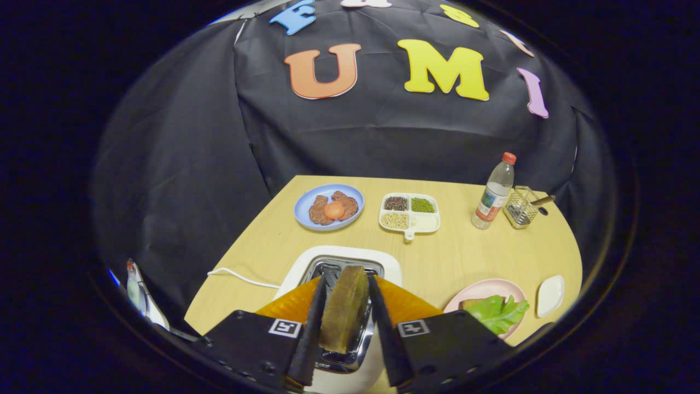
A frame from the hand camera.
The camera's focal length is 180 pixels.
The wooden table near column 459, row 257 to the spot at column 342, row 233, how far? No need to be exact. roughly 0.28 m
the wooden table near column 459, row 257 or the spot at column 222, row 128 nearer to camera the wooden table near column 459, row 257
What's the distance from my viewpoint to the spot at column 226, row 284? No need to be exact. roughly 0.28 m
